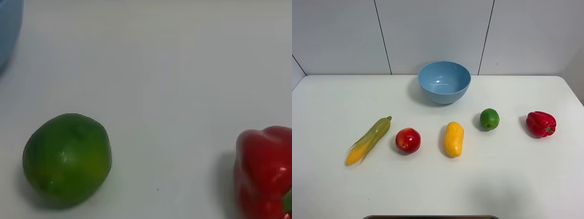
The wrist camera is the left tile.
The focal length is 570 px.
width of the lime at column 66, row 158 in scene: 7.5 cm
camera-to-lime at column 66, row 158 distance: 44.1 cm
